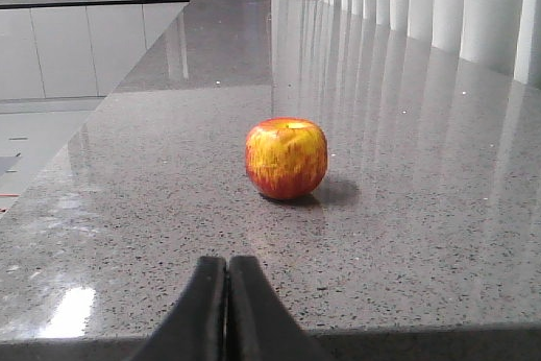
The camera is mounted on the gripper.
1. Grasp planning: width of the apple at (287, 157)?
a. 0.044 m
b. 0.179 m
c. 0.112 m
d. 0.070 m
d
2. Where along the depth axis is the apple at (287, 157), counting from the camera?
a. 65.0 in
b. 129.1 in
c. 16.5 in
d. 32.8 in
c
